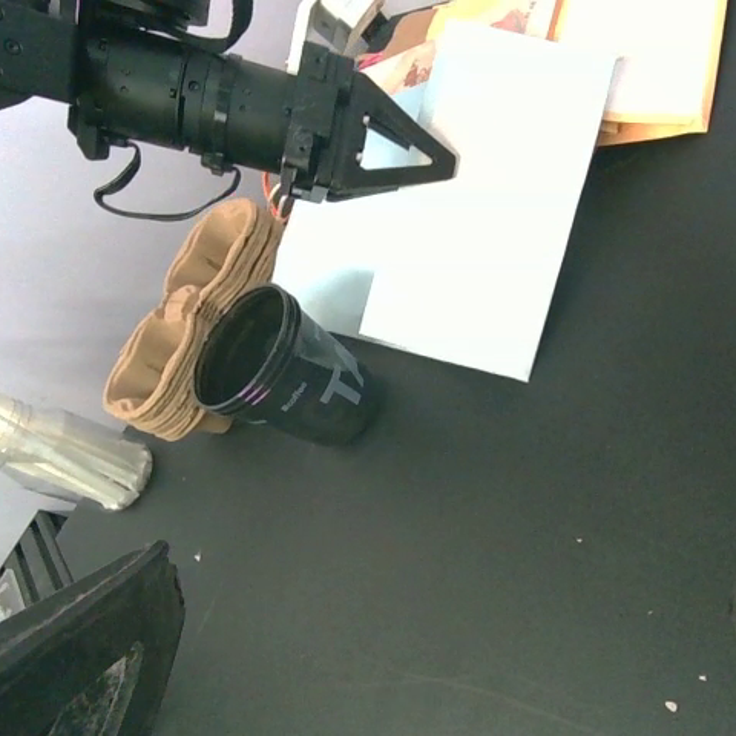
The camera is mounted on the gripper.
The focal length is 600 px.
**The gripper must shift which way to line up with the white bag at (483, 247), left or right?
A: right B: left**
A

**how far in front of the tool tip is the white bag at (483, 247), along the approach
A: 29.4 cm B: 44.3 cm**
A

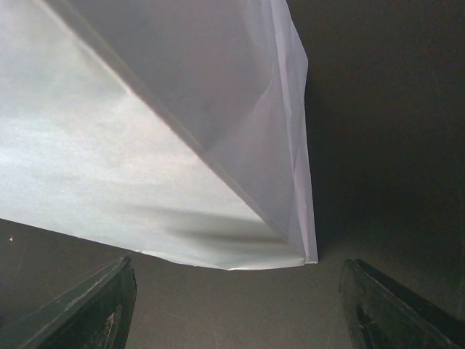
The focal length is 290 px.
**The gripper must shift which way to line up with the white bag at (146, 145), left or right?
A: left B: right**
A

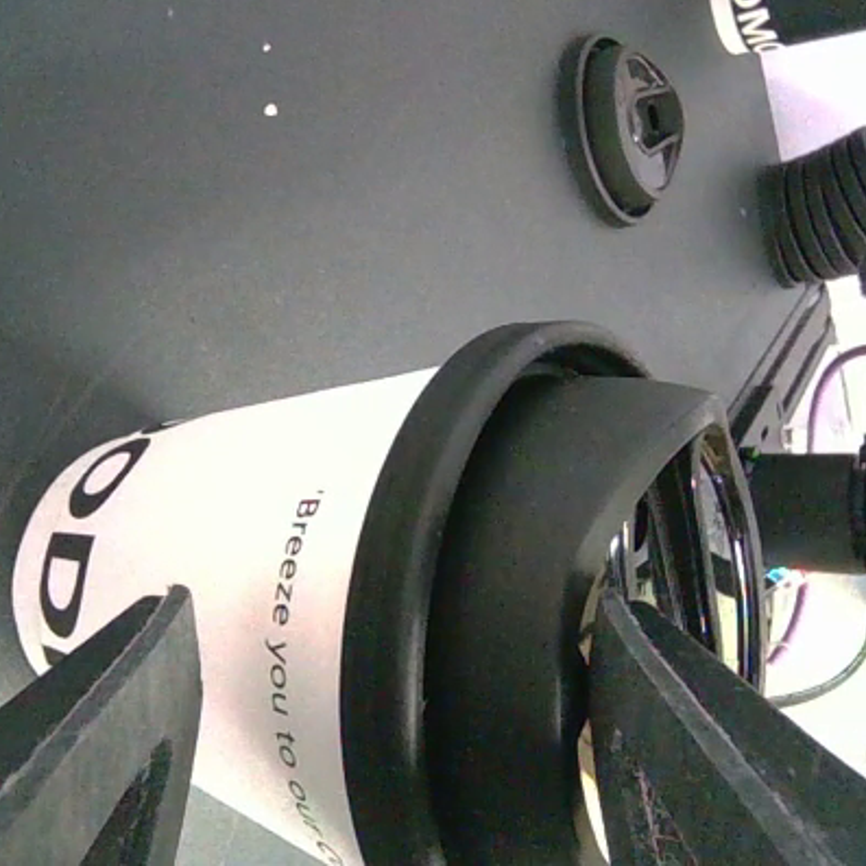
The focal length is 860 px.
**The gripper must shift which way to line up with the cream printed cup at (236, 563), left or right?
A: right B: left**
B

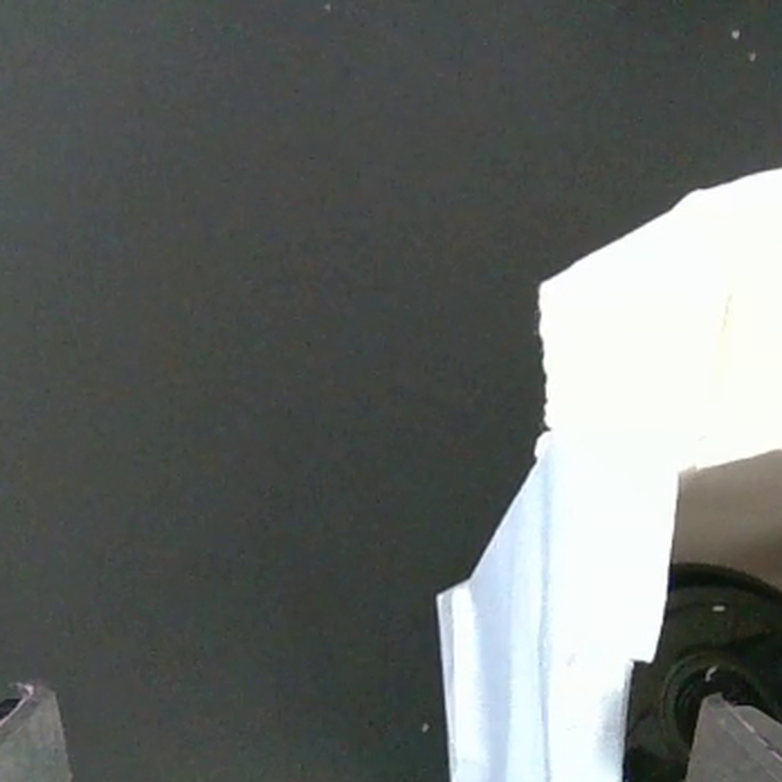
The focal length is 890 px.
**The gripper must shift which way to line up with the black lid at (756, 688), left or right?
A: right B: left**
A

